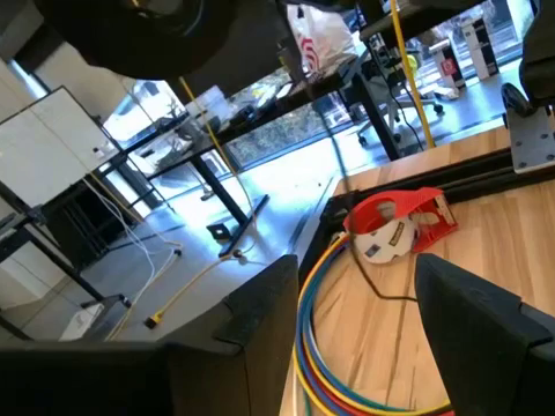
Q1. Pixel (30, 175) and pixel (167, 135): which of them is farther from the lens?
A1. That would be pixel (30, 175).

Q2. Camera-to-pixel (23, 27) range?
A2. That's 372 centimeters.

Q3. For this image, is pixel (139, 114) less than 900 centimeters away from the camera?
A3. yep

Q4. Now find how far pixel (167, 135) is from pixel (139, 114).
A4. approx 137 centimeters

